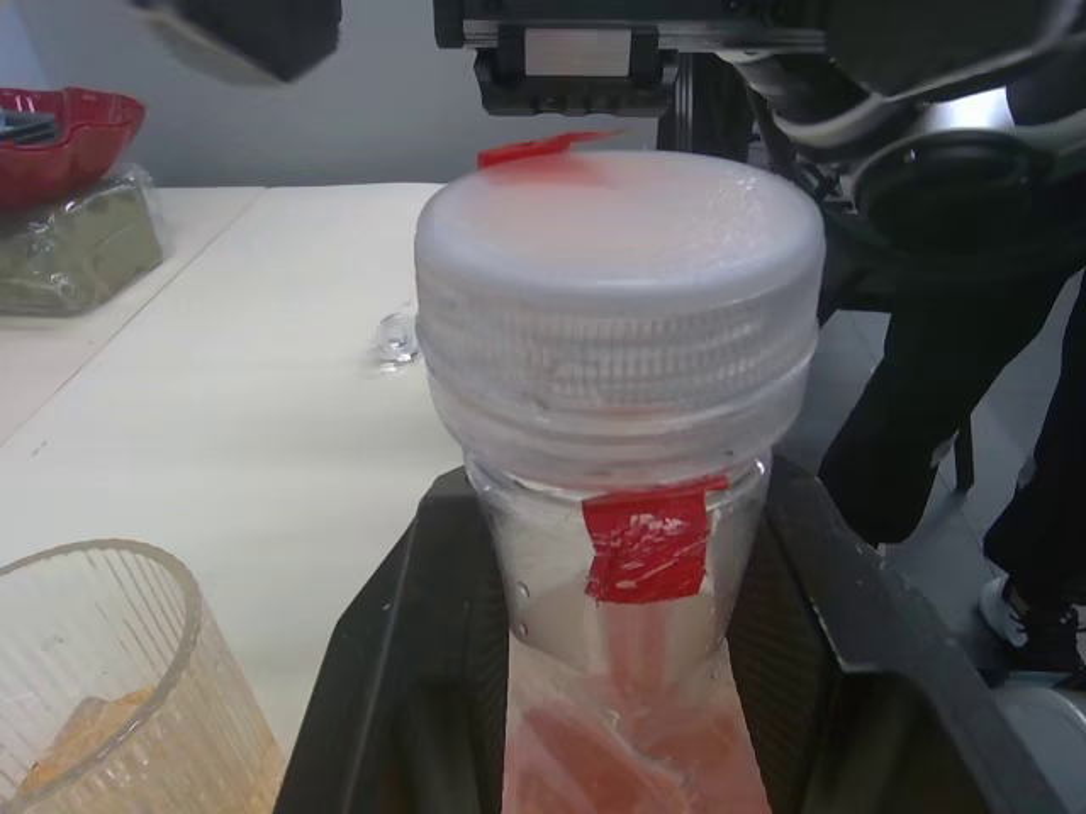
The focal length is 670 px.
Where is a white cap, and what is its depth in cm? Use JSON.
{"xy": [570, 346], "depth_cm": 5.4}
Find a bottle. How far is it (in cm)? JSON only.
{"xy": [669, 284], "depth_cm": 5.3}
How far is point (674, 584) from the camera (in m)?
0.07
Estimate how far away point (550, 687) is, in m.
0.08
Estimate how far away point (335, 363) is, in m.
0.42
